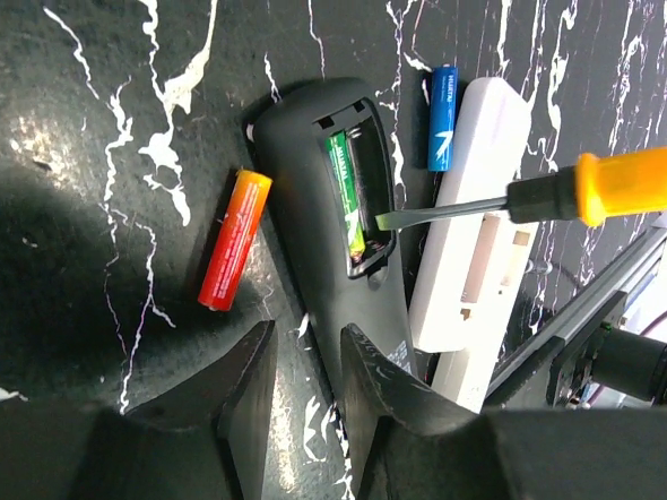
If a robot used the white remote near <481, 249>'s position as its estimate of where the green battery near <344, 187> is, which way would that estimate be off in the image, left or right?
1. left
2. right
2.
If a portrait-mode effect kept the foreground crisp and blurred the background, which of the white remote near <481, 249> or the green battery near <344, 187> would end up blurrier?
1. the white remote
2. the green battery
1.
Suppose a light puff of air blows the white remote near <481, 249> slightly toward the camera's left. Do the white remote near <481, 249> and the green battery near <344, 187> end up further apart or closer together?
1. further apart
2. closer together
2.
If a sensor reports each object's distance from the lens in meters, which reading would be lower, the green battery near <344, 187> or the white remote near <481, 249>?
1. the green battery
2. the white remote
1.
